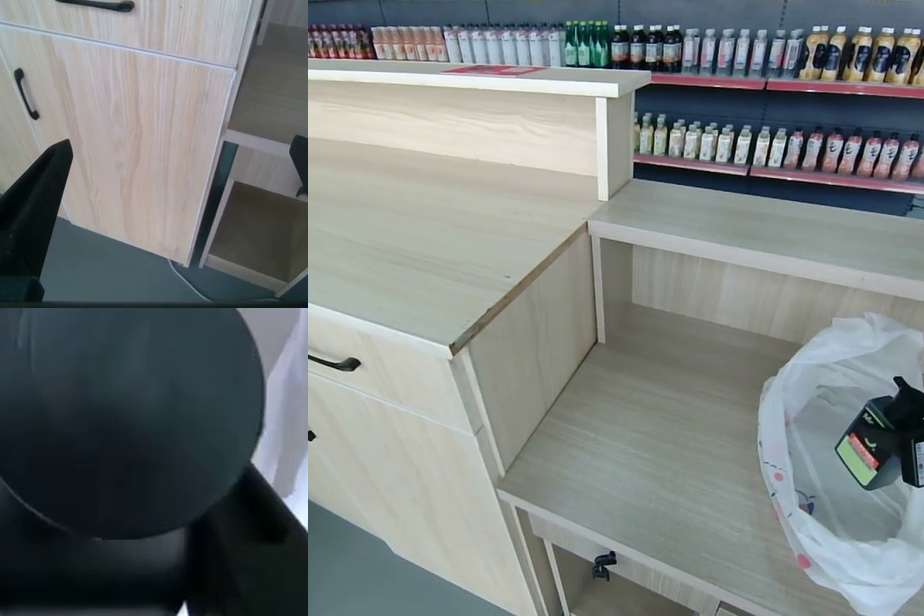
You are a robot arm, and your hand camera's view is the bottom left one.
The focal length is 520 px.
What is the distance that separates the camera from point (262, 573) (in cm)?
8.6

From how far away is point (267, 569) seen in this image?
87 mm

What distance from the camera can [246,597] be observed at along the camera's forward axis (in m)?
0.08

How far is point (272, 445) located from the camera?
10.20 inches

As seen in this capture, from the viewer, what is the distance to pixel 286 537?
0.09m
